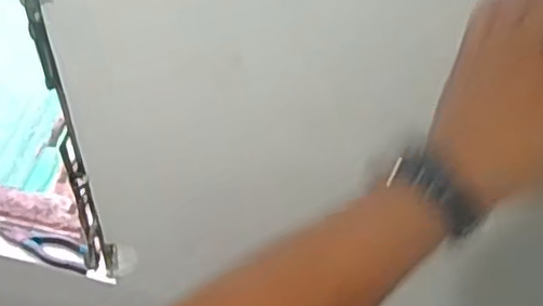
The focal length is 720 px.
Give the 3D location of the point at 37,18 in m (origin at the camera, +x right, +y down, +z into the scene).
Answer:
(-0.253, -0.145, 0.745)

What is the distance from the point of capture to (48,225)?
4.359 feet

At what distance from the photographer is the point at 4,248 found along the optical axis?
50.93 inches

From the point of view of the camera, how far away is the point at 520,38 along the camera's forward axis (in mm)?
469

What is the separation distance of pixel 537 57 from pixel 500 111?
0.040 m

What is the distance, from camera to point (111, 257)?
1.237m

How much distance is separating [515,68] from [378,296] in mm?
163

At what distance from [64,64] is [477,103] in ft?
1.683

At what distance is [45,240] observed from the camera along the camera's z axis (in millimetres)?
1310

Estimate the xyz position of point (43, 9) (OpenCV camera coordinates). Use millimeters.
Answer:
(-244, -154, 738)

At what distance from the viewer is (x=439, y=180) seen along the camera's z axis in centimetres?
44.8

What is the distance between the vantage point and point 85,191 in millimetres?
1045

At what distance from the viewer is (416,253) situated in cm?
45.2

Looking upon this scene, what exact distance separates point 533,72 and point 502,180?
0.068 meters

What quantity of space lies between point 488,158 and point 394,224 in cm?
6.8

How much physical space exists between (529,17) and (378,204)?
0.153 m

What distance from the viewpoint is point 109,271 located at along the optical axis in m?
1.249

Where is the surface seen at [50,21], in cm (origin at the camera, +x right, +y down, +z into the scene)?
(-24.3, -14.4, 75.7)
